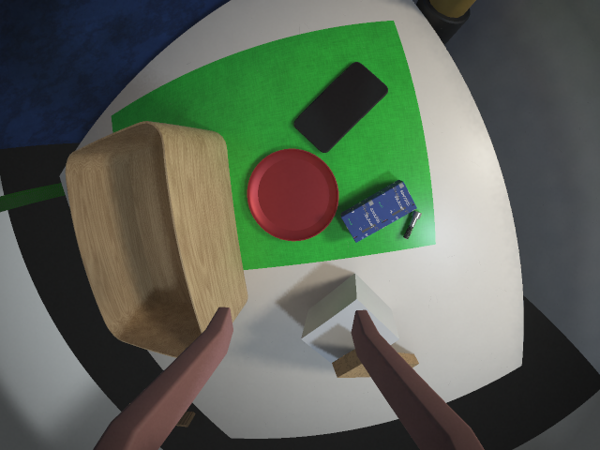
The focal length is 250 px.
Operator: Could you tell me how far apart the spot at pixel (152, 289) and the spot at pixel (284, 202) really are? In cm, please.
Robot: 37
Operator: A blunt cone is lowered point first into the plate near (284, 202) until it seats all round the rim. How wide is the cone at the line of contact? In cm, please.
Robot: 14
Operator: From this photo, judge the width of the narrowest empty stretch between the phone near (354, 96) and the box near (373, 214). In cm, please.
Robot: 9
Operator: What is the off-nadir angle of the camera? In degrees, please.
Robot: 17
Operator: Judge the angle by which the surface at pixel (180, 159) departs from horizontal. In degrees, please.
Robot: 90
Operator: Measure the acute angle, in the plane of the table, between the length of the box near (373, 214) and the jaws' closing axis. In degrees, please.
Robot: 34
